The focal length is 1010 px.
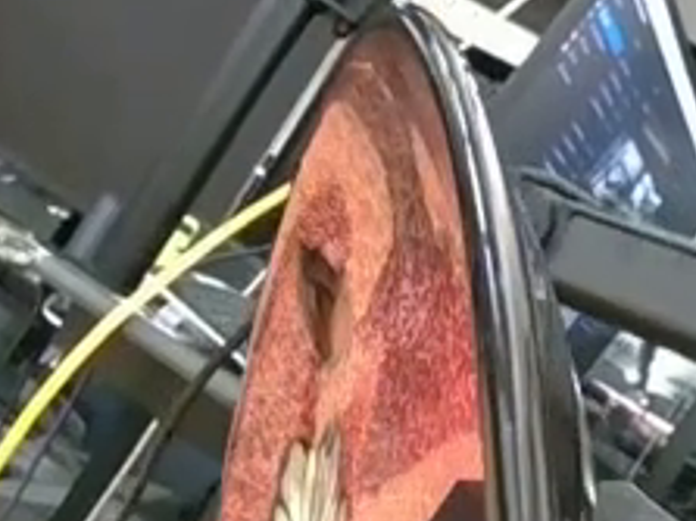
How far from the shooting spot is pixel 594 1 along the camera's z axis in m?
0.806

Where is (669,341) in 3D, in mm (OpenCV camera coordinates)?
(121, 30, 369)

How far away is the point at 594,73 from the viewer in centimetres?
86.8

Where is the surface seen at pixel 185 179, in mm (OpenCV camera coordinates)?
(-148, -73, 965)

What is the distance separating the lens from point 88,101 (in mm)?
3596

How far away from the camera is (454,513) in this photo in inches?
3.59

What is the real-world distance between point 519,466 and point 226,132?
0.913 metres

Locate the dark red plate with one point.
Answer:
(363, 444)

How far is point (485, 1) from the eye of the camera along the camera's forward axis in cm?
336.5

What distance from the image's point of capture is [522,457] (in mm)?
77

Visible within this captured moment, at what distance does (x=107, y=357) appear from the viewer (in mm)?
871

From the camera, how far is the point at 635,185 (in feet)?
3.487
